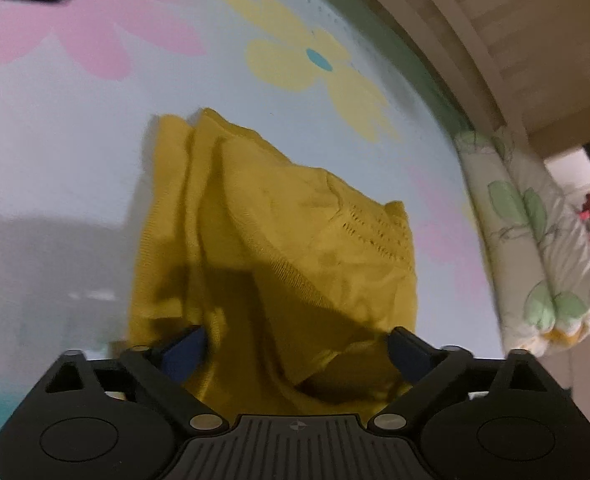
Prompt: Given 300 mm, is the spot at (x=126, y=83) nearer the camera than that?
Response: Yes

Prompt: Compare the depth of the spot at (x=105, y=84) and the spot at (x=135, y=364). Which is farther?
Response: spot at (x=105, y=84)

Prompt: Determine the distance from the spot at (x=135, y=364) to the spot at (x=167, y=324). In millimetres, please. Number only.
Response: 52

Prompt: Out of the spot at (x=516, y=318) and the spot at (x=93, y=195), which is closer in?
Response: spot at (x=93, y=195)

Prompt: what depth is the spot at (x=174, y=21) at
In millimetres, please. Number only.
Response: 208

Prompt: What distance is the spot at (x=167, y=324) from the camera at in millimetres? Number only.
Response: 133

